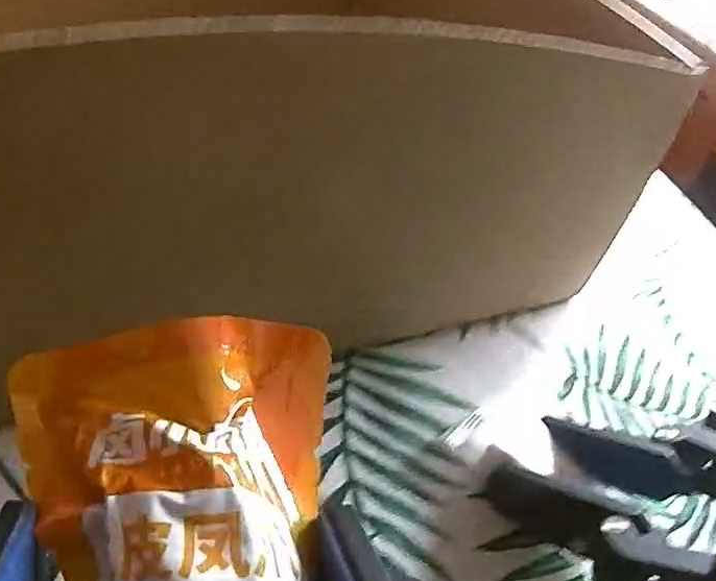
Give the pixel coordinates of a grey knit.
grey knit not visible
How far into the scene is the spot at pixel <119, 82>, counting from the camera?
10.7 centimeters
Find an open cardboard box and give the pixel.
<149, 184>
